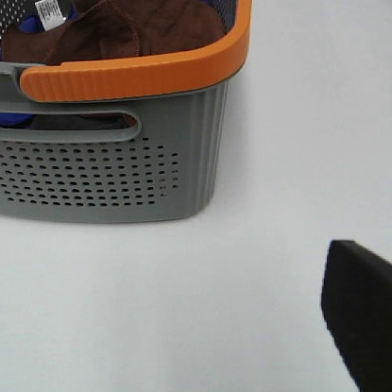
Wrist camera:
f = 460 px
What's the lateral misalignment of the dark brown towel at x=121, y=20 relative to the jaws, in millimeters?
Just about 24 millimeters left.
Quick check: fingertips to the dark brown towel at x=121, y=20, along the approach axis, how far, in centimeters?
Estimated 37.0 centimeters.
